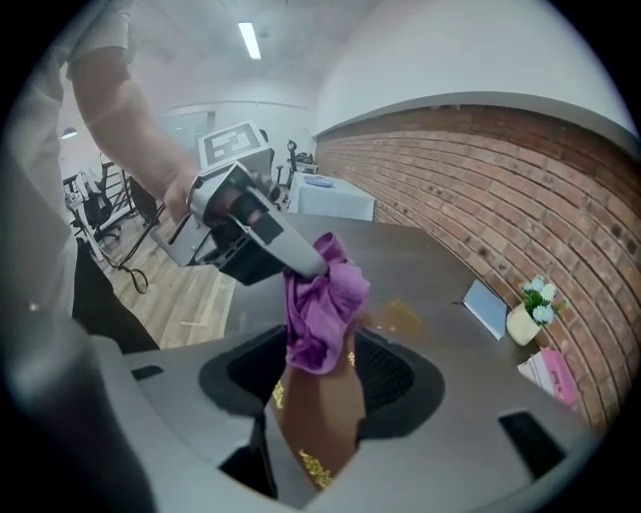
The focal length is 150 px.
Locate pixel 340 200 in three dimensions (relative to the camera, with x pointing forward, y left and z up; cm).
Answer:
(106.2, -14.9, 38.8)

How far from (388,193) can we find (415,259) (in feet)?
2.38

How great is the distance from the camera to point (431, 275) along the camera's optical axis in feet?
1.23

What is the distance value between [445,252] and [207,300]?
1465 mm

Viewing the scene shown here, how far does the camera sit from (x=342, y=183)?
136.3 centimetres

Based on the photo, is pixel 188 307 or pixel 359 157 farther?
pixel 359 157

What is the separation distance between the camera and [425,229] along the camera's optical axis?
2.299 feet

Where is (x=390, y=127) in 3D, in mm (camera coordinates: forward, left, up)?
(882, -533, 955)

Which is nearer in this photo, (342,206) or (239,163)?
(239,163)

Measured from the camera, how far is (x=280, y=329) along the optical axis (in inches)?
3.49

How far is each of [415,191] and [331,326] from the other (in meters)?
0.94

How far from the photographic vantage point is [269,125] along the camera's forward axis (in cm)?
277.9

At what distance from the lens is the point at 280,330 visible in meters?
0.09

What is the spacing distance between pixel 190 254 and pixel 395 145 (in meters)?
1.26

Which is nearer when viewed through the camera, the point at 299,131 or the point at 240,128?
the point at 240,128

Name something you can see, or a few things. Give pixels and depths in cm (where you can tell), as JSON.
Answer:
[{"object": "book", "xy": [321, 422]}, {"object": "hanging cloth", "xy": [323, 300], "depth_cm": 12.7}]

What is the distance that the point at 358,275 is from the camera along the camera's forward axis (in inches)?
5.44

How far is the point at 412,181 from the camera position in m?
0.77
